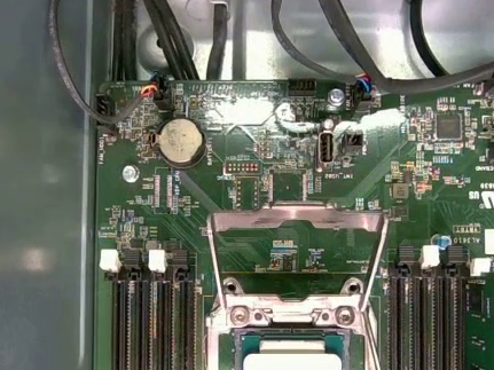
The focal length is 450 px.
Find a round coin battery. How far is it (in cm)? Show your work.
Position in the image: (179, 141)
Endpoints: (163, 124), (198, 160)
Span in the image = sqrt((198 - 163)^2 + (160 - 124)^2) = 50 px
Actual span: about 2.3 cm
Distance from the camera = focal length * actual span / span in the image = 450 * 2.3 / 50 = 20.7 cm
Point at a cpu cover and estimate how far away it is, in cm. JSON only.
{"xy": [295, 214], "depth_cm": 20.5}
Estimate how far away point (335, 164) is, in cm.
20.8
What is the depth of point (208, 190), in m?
0.208
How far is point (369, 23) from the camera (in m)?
0.224
